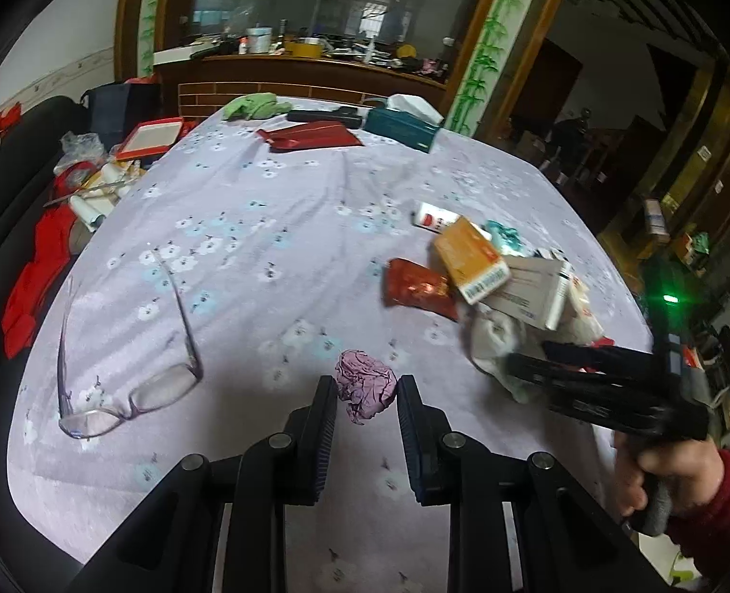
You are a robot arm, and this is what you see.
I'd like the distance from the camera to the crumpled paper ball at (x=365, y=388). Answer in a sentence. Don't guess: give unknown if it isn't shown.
Its depth is about 0.119 m.
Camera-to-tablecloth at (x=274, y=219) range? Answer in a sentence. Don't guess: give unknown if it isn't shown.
That's 0.304 m.
